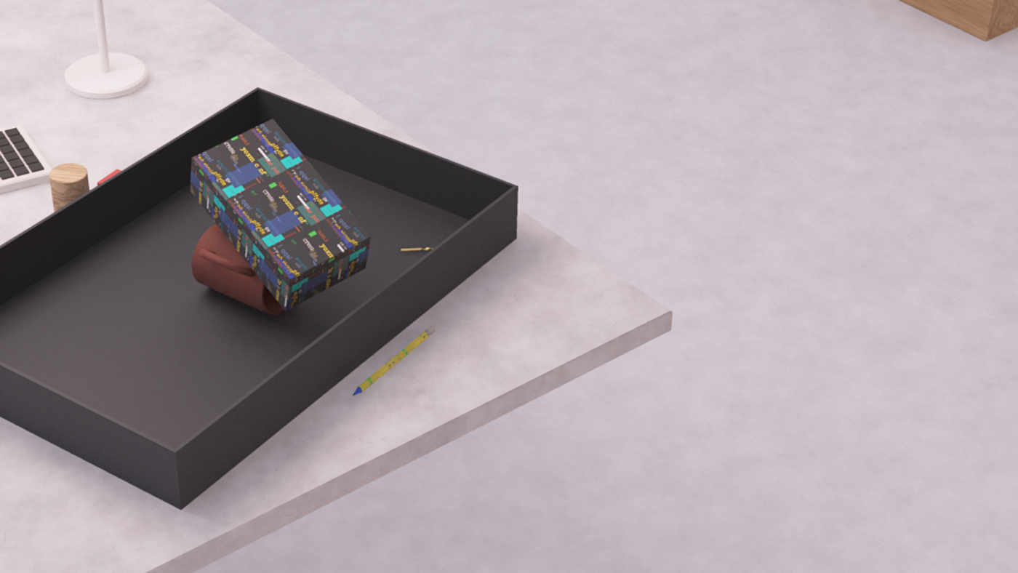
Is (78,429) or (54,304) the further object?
(54,304)

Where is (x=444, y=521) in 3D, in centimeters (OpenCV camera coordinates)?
(-9.5, 34.8, 291.2)

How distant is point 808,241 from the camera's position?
3.546m

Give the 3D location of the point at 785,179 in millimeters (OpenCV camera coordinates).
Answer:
(523, -203, 3716)

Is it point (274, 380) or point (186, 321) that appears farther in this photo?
point (186, 321)

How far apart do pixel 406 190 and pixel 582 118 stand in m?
1.496

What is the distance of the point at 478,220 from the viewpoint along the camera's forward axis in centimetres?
227.1

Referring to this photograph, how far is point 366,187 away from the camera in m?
2.449

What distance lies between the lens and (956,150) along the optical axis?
3.815 m

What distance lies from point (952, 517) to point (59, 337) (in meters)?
1.420

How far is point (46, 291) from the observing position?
88.70 inches

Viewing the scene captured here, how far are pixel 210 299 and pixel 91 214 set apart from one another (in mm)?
189

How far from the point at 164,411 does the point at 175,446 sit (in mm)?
59

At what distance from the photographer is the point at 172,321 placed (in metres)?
2.211

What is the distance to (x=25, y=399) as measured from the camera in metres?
2.025

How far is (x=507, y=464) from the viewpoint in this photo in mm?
3022

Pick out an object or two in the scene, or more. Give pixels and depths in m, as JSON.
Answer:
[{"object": "pen", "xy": [395, 360], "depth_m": 2.155}]

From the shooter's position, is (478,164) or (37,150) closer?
(37,150)
